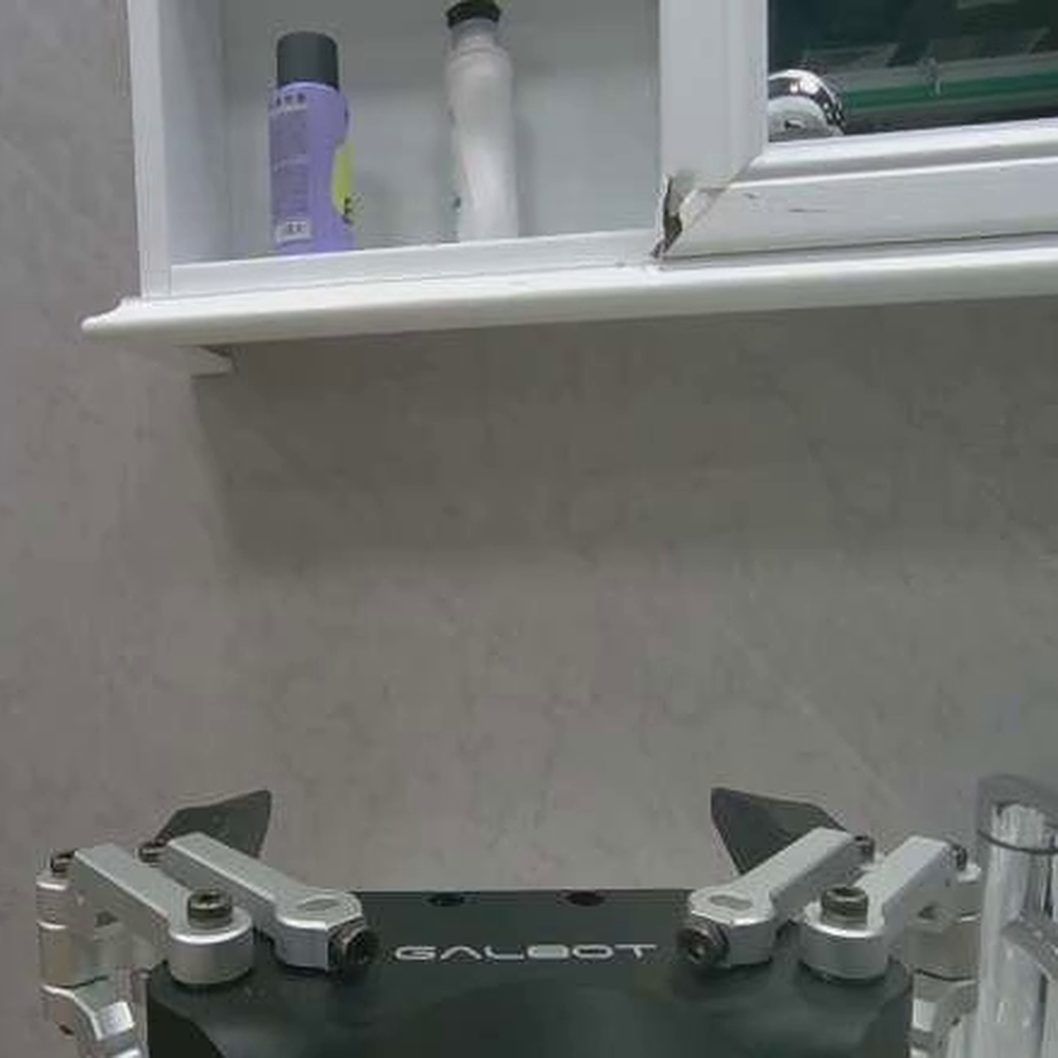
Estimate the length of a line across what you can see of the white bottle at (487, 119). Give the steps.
Real size ≈ 3.4 cm
Opposite edges: (451, 121), (513, 118)
Apparent size = sqrt((513 - 451)^2 + (121 - 118)^2) = 62 px
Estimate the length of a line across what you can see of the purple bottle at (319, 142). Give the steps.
Real size ≈ 3.9 cm
Opposite edges: (272, 144), (346, 141)
Apparent size = sqrt((346 - 272)^2 + (144 - 141)^2) = 74 px
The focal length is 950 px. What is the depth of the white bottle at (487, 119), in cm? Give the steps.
Depth = focal length * real size / apparent size = 950 * 3.4 / 62 = 52.1 cm
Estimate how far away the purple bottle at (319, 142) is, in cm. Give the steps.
Depth = focal length * real size / apparent size = 950 * 3.9 / 74 = 50.1 cm
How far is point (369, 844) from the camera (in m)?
0.607
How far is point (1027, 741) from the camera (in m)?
0.534
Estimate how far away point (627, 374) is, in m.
0.555
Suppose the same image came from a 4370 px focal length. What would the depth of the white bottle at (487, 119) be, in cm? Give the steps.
Depth = focal length * real size / apparent size = 4370 * 3.4 / 62 = 239.6 cm
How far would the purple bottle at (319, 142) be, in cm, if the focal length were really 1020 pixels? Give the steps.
Depth = focal length * real size / apparent size = 1020 * 3.9 / 74 = 53.8 cm
